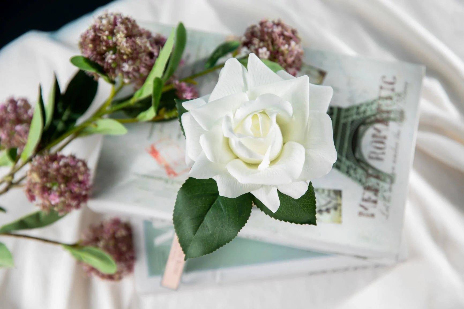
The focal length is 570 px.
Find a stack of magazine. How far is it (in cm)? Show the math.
Location: (339, 193)
Endpoints: (91, 207), (413, 149)
Size in the image = sqrt((413 - 91)^2 + (207 - 149)^2) = 327 px
Actual size: about 25.8 cm
Distance from the camera = focal length * actual size / size in the image = 570 * 25.8 / 327 = 45.0 cm
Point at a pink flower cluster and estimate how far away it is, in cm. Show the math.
Location: (121, 48)
Endpoints: (86, 30), (153, 63)
Size in the image = sqrt((153 - 86)^2 + (63 - 30)^2) = 75 px
Actual size: about 5.0 cm
Distance from the camera = focal length * actual size / size in the image = 570 * 5.0 / 75 = 38.0 cm
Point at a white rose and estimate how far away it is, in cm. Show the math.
Location: (259, 132)
Endpoints: (184, 128), (332, 137)
Size in the image = sqrt((332 - 184)^2 + (137 - 128)^2) = 148 px
Actual size: about 7.9 cm
Distance from the camera = focal length * actual size / size in the image = 570 * 7.9 / 148 = 30.4 cm
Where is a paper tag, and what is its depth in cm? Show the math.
Location: (174, 266)
Endpoints: (170, 288), (176, 235)
Size in the image = sqrt((176 - 170)^2 + (288 - 235)^2) = 53 px
Actual size: about 4.3 cm
Distance from the camera = focal length * actual size / size in the image = 570 * 4.3 / 53 = 46.2 cm
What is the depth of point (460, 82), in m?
0.528
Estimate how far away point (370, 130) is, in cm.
45.4
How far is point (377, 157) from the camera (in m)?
0.450
